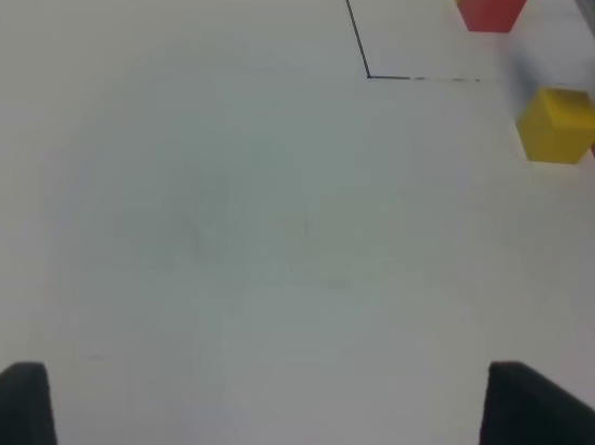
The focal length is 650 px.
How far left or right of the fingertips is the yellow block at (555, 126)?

0.22 m to the right

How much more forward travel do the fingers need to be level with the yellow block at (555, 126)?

Roughly 0.37 m

